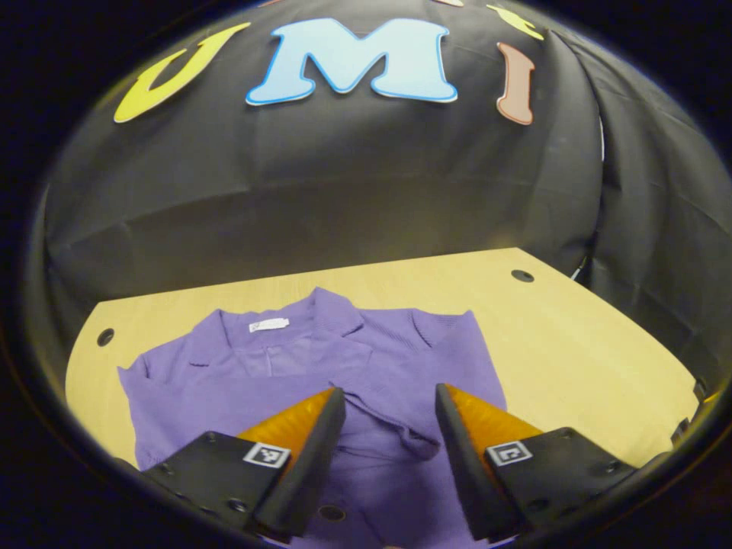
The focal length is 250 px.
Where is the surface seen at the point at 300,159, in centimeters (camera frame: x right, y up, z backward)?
(-11.4, 21.9, -36.1)

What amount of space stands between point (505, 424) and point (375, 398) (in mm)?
141

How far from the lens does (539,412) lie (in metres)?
0.170

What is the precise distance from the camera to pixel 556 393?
18.5 cm

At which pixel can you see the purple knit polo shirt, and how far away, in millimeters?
(282, 381), 222 millimeters

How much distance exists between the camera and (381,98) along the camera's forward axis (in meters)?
0.325

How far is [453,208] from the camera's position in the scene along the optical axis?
49.1 cm

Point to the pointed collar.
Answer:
(328, 309)

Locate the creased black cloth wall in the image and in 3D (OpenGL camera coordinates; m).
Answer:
[328,191], at (-0.069, 0.167, -0.406)

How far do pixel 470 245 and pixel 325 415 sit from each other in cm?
56.0

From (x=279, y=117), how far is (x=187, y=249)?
0.321 meters

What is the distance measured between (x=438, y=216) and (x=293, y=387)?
1.487 feet

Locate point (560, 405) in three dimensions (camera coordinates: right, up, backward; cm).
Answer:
(21.4, -16.9, -16.9)

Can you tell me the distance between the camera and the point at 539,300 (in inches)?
14.09

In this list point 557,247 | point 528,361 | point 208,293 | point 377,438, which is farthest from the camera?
point 557,247

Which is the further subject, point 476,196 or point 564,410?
point 476,196

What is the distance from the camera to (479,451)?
0.060 m

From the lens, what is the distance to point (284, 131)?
1.066ft

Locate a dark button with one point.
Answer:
[332,512]

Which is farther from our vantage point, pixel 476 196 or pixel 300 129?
pixel 476 196

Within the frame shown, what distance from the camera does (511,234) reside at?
56.0 centimetres
